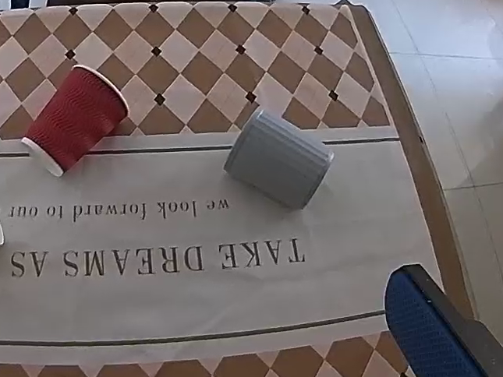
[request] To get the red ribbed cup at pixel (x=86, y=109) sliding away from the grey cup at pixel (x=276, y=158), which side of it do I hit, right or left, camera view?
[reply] right
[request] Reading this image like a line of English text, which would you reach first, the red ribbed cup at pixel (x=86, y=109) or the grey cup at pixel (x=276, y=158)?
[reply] the red ribbed cup
